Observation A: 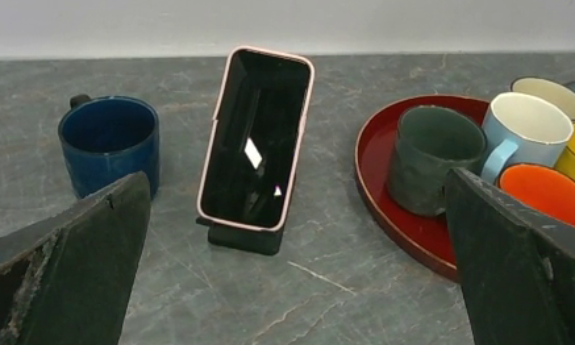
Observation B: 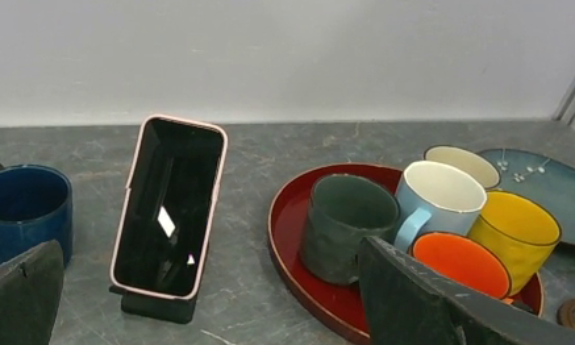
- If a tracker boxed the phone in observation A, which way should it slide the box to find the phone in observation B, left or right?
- left
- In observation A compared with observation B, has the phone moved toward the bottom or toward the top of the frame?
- toward the top
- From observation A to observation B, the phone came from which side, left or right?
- right
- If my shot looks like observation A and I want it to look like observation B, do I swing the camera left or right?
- right
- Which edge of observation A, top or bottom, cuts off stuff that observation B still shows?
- top
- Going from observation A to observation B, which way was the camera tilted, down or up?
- up
